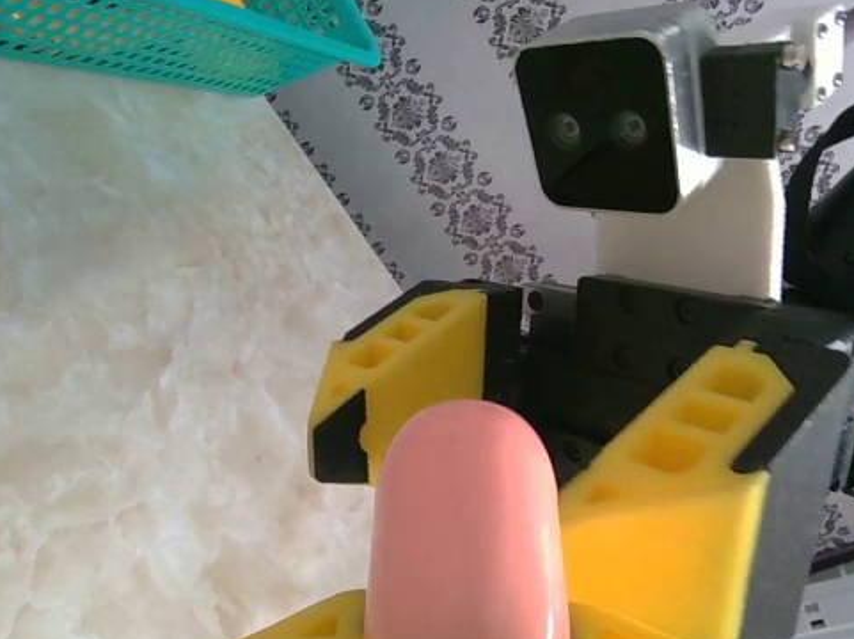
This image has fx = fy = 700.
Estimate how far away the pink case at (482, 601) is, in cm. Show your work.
True size ≈ 2.0 cm
Edges: (366, 601), (567, 601)
Size in the image = 567 − 366 = 201 px
Distance from the camera = focal length × true size / size in the image = 700 × 2.0 / 201 = 7.0 cm
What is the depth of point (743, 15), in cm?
56.0
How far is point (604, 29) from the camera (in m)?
0.147
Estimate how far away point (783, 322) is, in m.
0.145
